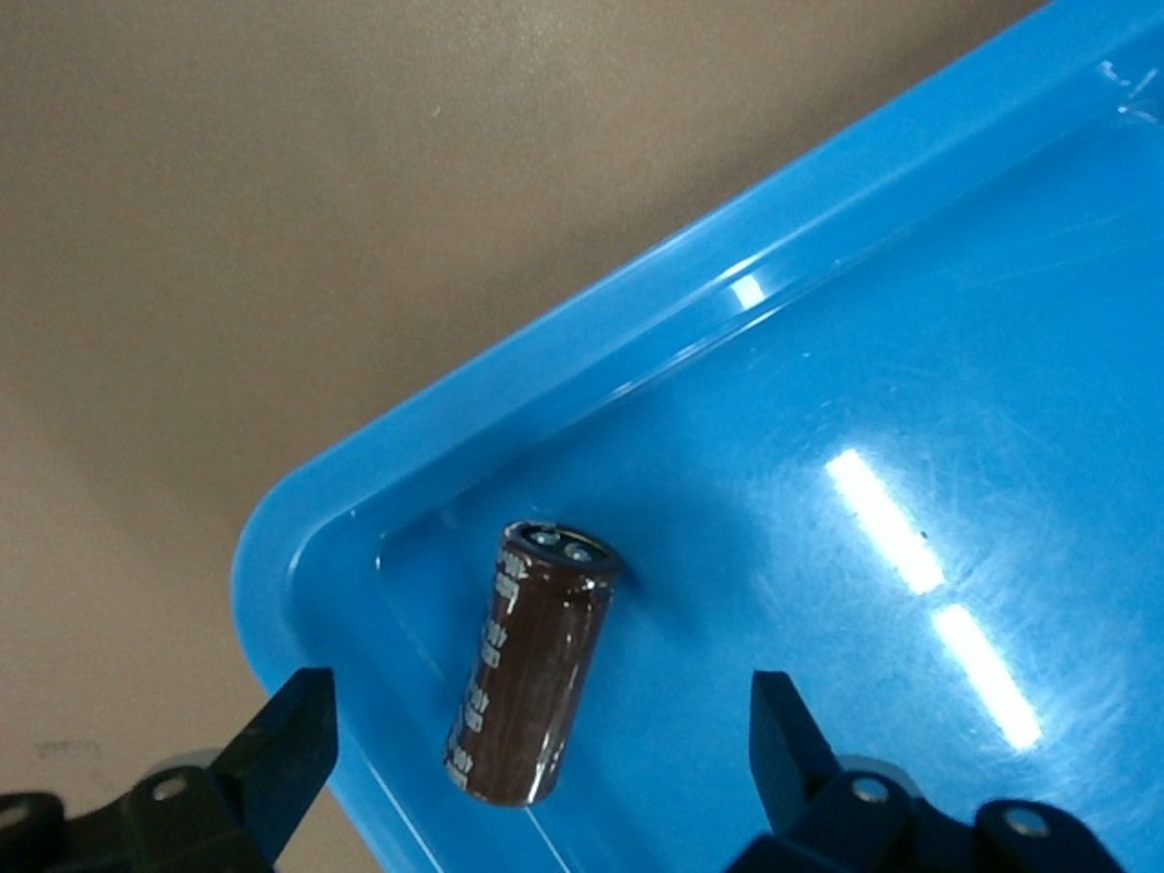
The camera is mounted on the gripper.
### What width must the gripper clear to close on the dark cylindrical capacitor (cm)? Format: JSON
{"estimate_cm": 2.4}

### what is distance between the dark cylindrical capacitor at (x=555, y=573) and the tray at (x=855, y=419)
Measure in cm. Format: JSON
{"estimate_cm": 8.1}

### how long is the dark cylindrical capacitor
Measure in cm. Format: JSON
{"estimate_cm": 6.5}

